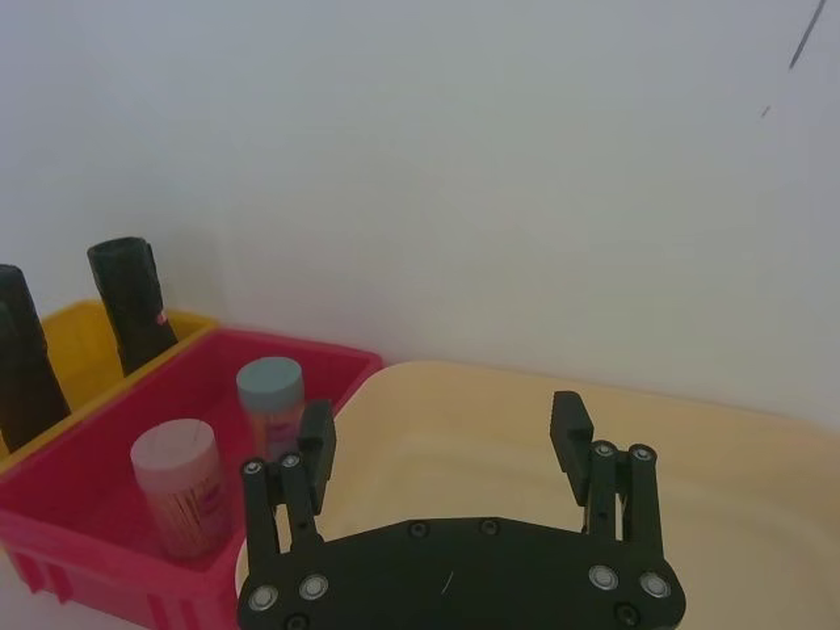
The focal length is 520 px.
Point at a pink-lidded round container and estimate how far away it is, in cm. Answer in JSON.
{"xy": [176, 462], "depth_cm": 30.9}
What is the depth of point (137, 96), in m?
0.434
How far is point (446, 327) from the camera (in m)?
0.434
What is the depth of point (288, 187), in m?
0.426
